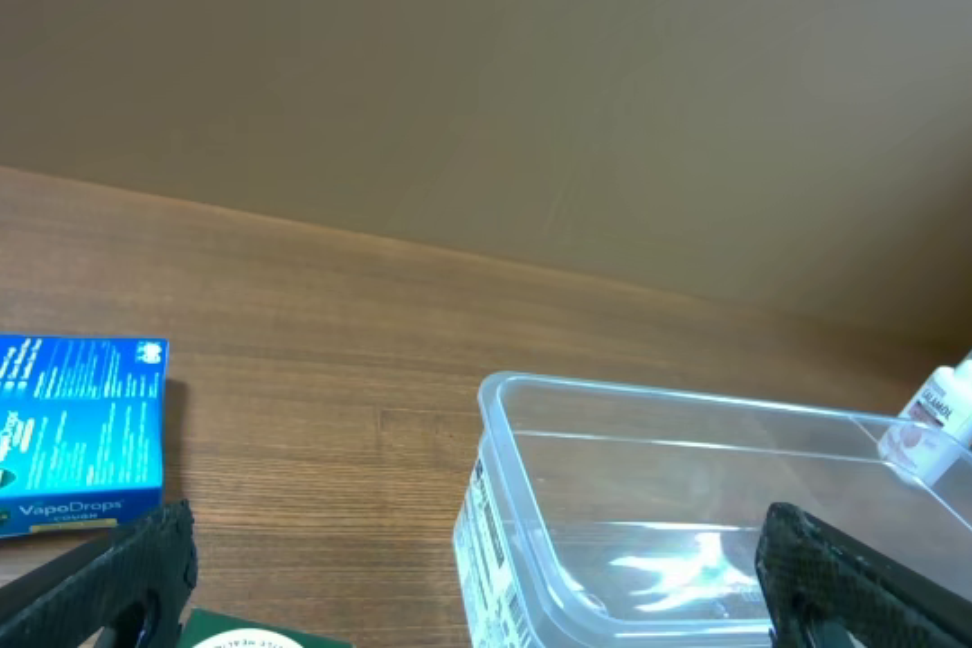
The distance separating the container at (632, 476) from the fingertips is 26.4 cm.
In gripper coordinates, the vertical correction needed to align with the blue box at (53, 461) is 8.9 cm down.
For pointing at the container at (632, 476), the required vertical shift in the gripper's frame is down.
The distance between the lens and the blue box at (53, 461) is 24.7 cm.
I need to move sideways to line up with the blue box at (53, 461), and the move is 18.2 cm left.
